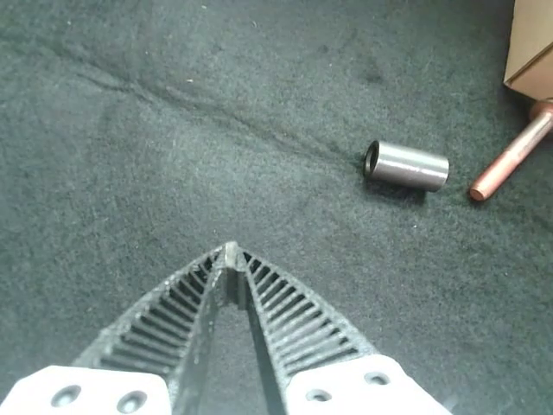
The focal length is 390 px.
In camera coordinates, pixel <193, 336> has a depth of nine centimetres.
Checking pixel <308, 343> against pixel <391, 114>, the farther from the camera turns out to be pixel <391, 114>.
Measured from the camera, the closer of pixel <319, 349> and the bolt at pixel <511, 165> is pixel <319, 349>.
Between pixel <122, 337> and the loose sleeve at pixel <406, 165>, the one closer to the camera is pixel <122, 337>.
